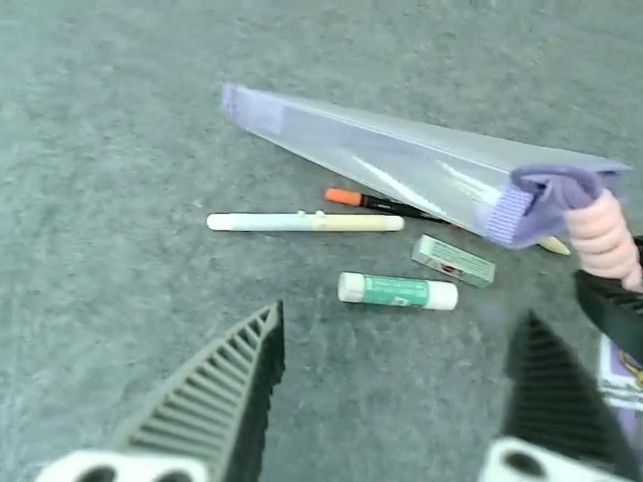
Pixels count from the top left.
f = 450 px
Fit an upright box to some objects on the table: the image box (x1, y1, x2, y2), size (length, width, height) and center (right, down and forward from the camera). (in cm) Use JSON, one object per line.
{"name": "green white eraser", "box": [412, 235, 495, 287], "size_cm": [6.1, 1.9, 1.6], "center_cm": [9.5, 1.7, 33.6]}

